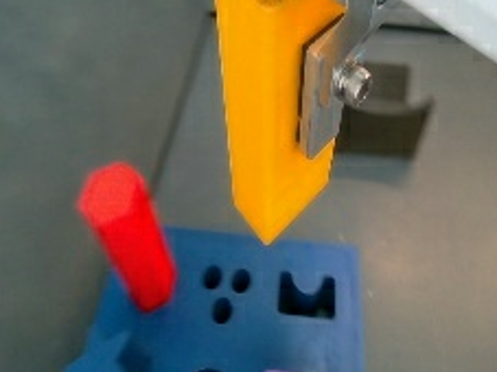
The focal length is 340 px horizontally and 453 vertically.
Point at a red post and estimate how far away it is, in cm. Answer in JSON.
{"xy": [114, 202], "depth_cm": 22.7}
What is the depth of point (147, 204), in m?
0.249
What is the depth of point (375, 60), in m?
0.546
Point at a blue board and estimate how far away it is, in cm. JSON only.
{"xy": [239, 309], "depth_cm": 29.9}
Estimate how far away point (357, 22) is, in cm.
11.2
